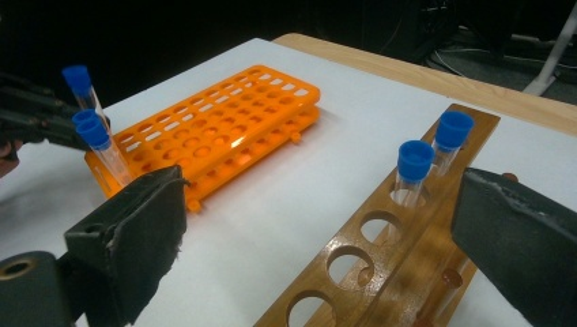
The distance between the lens and the blue-capped tube near <415, 150> is 15 centimeters.
Measured from the camera, the orange plastic rack near <219, 130> is 31 centimeters away.
